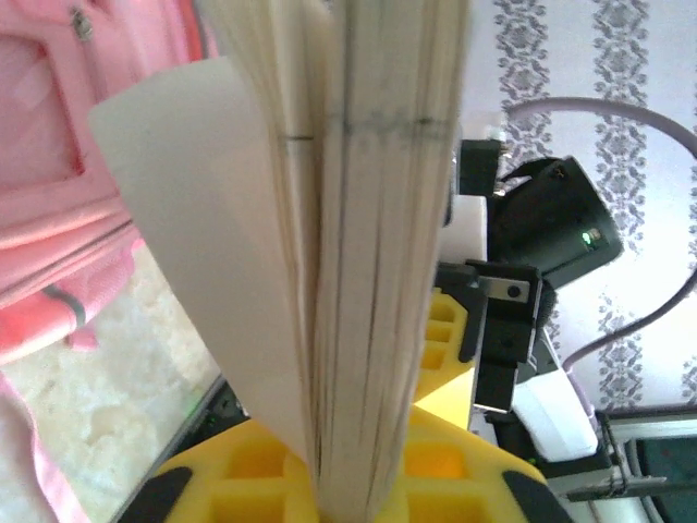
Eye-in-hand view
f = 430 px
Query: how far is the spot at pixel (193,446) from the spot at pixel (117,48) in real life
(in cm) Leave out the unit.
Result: 39.9
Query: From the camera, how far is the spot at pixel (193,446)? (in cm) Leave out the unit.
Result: 47.2
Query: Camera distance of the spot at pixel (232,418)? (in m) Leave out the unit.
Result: 0.503
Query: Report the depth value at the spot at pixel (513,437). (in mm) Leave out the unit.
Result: 433
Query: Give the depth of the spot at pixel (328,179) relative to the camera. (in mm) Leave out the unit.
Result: 48
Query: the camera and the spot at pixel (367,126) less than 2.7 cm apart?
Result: No.
